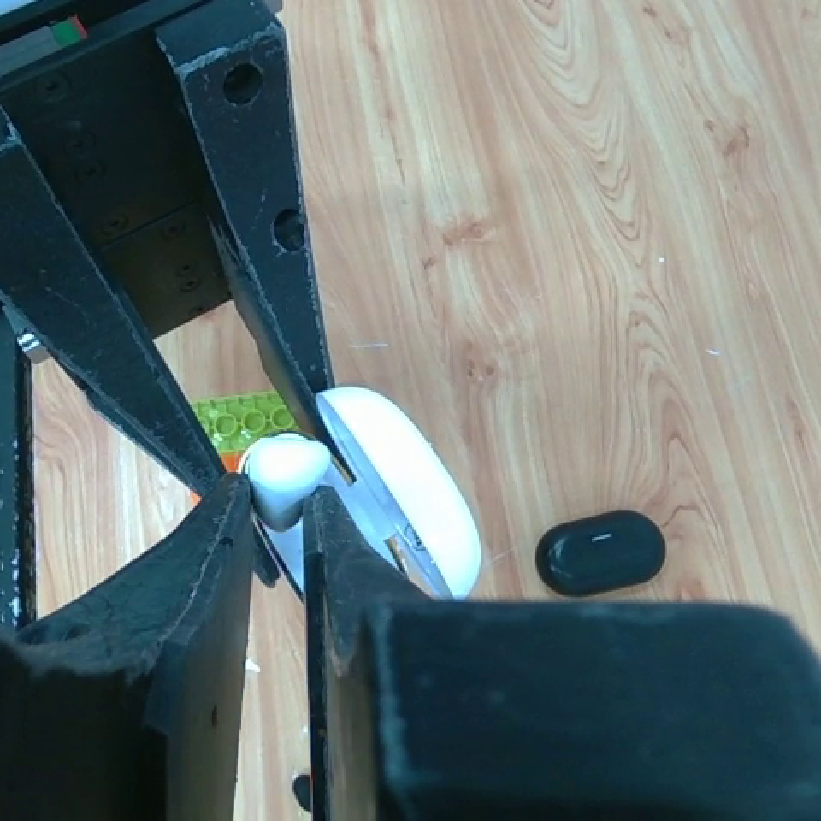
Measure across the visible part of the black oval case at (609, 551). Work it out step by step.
Physical size ≈ 6.7 cm
Edge pixels: (538, 568), (664, 539)
Size in the image = √((664 - 538)² + (568 - 539)²) = 129 px
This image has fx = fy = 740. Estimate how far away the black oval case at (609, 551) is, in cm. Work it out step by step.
Distance from the camera = focal length × physical size / size in the image = 740 × 6.7 / 129 = 38.4 cm
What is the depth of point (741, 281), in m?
0.438
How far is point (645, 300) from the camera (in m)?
0.440
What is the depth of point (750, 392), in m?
0.419
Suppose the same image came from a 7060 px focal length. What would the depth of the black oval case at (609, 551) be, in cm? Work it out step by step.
Distance from the camera = focal length × physical size / size in the image = 7060 × 6.7 / 129 = 366.7 cm
